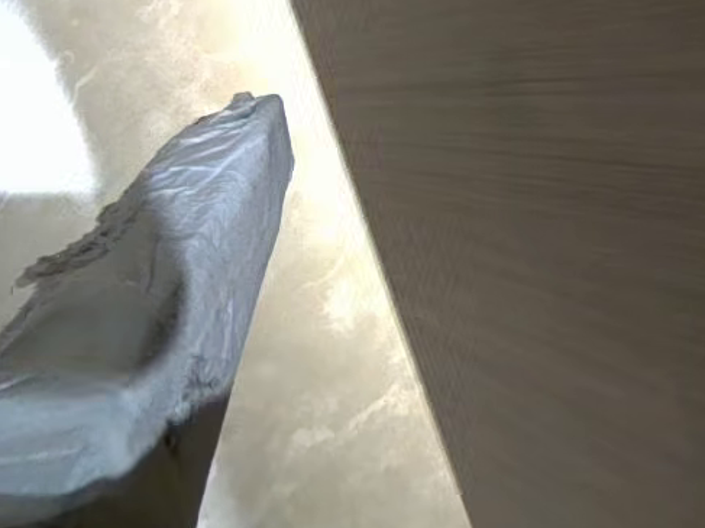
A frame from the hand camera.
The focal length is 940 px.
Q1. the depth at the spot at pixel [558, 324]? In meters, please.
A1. 0.250

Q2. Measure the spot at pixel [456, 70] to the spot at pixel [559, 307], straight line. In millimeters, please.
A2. 69

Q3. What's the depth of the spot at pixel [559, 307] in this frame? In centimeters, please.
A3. 24.5

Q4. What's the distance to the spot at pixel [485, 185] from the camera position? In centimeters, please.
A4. 25.6

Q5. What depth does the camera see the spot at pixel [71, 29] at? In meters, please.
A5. 0.562

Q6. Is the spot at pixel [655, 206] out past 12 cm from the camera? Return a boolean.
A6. true

